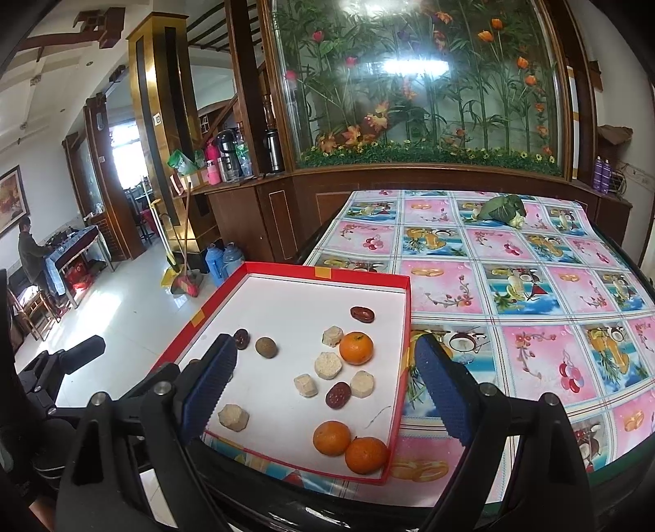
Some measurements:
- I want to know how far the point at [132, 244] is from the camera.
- The camera is 9.1ft from the point at [132, 244].
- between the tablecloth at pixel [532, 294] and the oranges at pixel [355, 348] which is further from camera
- the tablecloth
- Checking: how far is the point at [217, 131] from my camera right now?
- It's roughly 5.6ft from the lens.
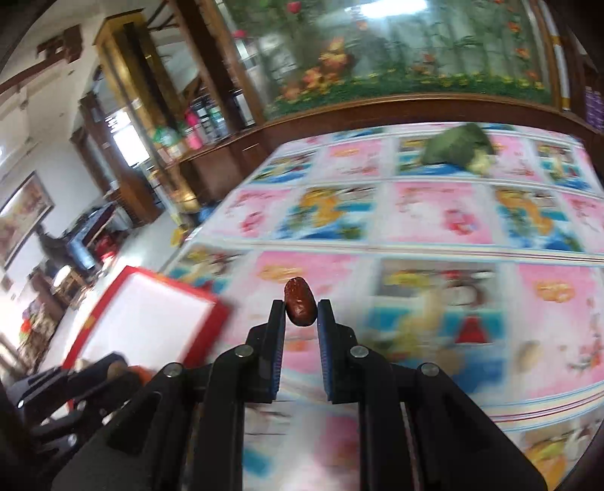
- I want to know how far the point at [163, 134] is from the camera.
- The camera is 4.8ft from the point at [163, 134].
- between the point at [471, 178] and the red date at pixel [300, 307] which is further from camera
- the point at [471, 178]
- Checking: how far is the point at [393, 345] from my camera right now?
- It's roughly 0.5ft from the lens.
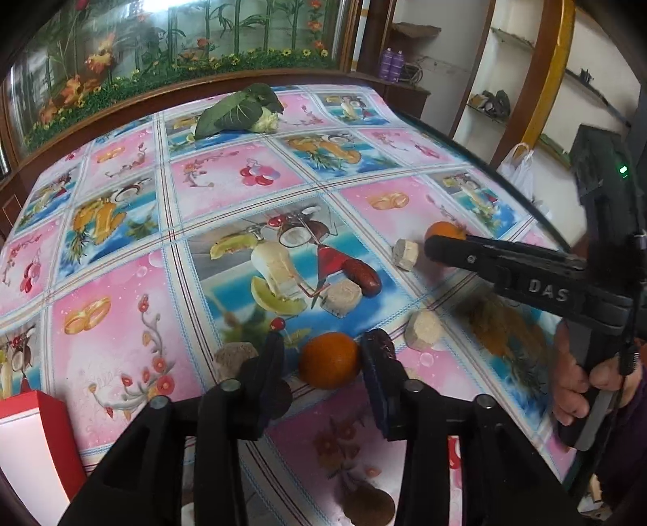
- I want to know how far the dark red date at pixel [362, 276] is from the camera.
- The camera is 0.5ft from the dark red date at pixel [362, 276].
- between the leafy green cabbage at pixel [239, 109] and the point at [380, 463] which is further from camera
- the leafy green cabbage at pixel [239, 109]
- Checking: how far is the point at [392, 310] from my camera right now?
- It's roughly 0.5ft from the lens.
